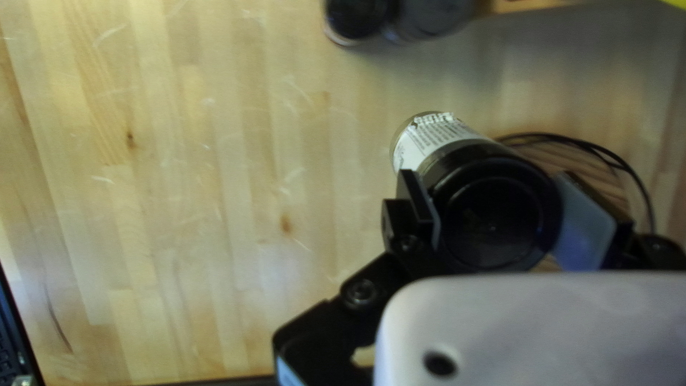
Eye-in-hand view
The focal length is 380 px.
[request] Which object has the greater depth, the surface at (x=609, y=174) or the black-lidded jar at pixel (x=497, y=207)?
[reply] The surface at (x=609, y=174) is further.
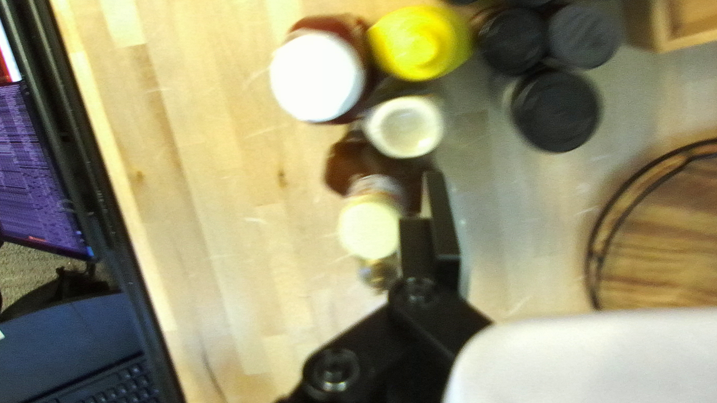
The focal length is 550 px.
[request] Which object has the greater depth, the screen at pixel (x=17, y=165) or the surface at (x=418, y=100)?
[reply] The screen at pixel (x=17, y=165) is further.
